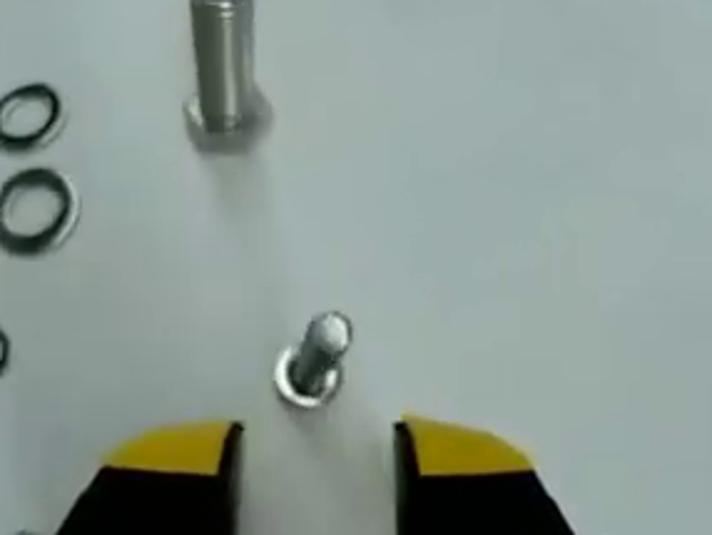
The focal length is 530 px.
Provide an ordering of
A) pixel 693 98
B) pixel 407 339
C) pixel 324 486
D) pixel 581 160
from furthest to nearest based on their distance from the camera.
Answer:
pixel 693 98
pixel 581 160
pixel 407 339
pixel 324 486

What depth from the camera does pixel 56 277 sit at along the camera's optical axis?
0.524ft

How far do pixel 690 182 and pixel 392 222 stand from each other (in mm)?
164

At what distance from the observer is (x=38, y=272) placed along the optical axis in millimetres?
159

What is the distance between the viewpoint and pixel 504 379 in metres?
0.174

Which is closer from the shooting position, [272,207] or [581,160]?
[272,207]

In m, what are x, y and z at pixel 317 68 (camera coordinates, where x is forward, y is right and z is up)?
(0.214, -0.016, 0.085)

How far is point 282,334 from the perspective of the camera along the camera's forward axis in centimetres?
16.7

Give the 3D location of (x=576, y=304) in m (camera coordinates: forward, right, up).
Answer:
(0.190, 0.084, -0.016)

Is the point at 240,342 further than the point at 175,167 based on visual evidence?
No

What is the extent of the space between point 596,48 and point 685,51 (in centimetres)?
8.9

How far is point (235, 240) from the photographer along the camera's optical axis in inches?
6.98

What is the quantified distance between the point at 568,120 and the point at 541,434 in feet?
0.466

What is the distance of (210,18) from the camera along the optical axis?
0.451ft

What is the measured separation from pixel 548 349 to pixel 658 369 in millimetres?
53

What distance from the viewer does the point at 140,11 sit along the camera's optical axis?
0.213 meters

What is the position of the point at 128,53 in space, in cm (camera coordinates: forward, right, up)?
(20.2, -9.9, 9.2)

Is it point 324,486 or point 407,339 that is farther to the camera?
point 407,339

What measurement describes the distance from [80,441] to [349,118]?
0.509 ft

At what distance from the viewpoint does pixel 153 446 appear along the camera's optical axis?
89mm

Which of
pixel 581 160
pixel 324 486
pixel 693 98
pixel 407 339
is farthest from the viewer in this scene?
pixel 693 98

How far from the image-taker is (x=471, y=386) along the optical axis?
17.1cm

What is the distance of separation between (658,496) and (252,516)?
0.146 meters
